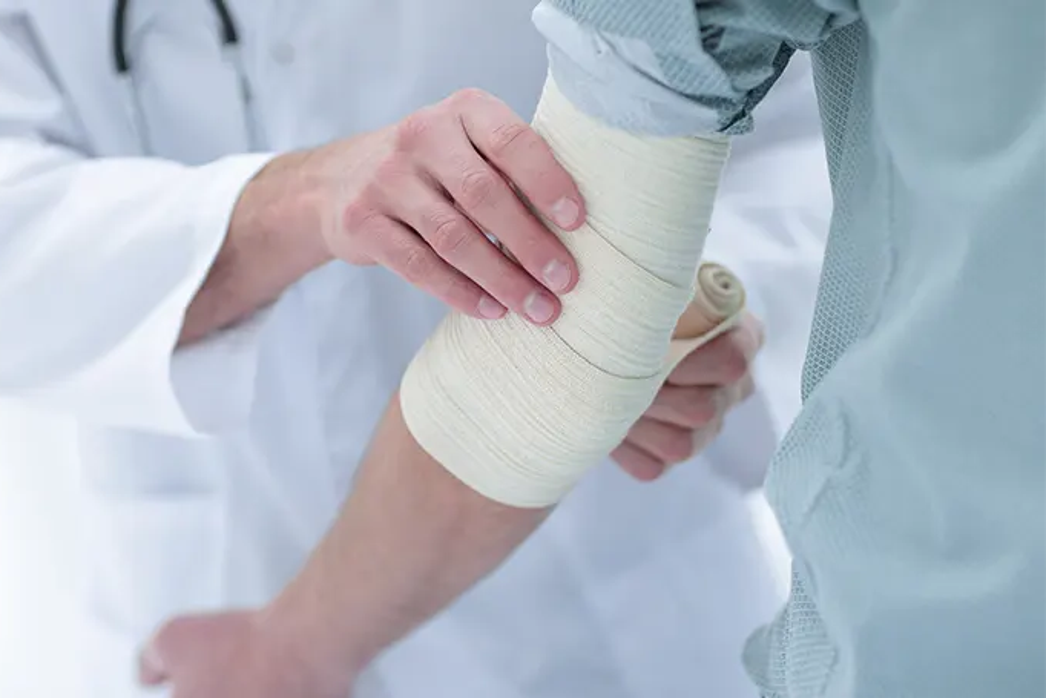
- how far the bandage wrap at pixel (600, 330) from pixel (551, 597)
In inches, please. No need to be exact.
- about 20 inches
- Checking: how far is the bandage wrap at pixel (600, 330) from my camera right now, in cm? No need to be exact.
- about 124 centimetres
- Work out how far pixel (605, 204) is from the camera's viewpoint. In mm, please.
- about 1214 millimetres
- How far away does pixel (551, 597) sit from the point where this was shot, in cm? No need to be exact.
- about 170 centimetres
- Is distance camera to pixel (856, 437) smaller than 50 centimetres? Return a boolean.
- false
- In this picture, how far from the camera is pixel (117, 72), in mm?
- about 1606 millimetres
